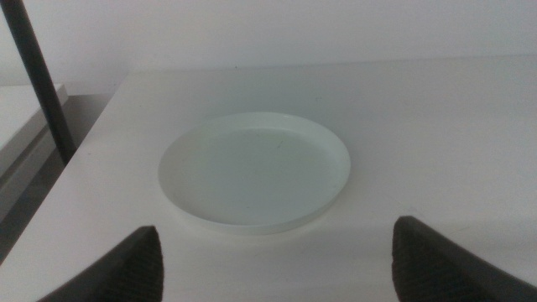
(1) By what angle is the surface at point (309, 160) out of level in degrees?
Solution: 2 degrees
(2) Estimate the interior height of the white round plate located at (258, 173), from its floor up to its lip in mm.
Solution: 16 mm
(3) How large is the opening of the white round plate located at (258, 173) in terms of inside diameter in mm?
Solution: 178 mm
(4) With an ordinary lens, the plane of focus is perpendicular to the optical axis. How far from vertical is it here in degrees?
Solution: 33 degrees
